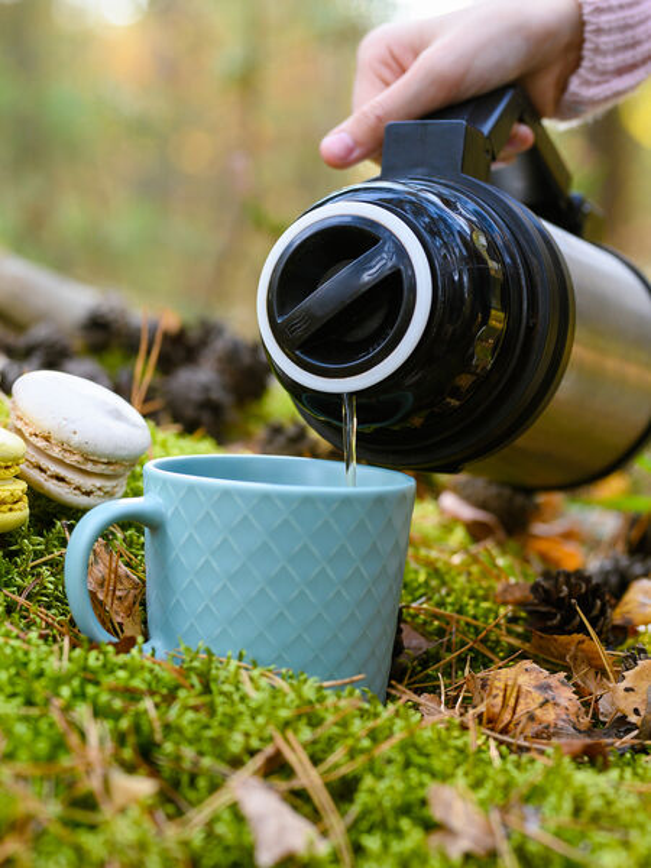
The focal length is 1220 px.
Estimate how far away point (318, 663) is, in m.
0.381
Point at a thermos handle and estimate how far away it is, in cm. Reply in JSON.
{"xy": [478, 152], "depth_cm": 47.7}
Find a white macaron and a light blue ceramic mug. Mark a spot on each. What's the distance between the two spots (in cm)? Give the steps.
White macaron: at (75, 437), depth ≈ 42.0 cm
Light blue ceramic mug: at (265, 560), depth ≈ 37.3 cm
Difference across the image ≈ 7.7 cm
Depth difference = 42.0 − 37.3 = 4.7 cm
Distance = √(difference across the image² + depth difference²) = √(7.7² + 4.7²) = 9.0 cm
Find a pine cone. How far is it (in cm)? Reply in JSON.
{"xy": [566, 603], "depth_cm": 48.2}
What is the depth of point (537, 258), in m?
0.441
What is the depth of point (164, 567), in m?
0.389
